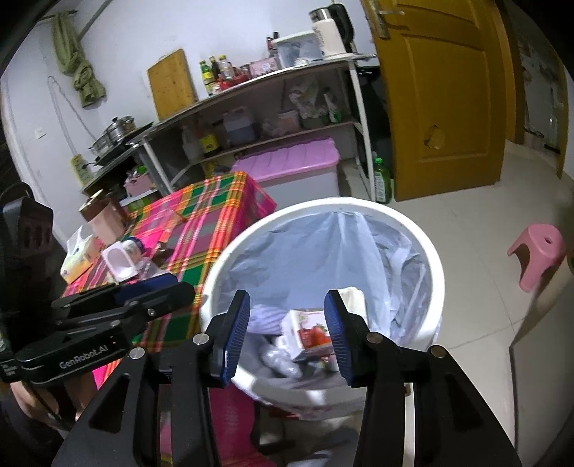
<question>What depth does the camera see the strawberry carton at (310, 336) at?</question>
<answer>Approximately 22.1 centimeters.</answer>
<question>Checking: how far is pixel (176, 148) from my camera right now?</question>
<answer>Approximately 112.2 centimeters.</answer>
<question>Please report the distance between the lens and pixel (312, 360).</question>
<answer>Approximately 21.4 centimeters.</answer>
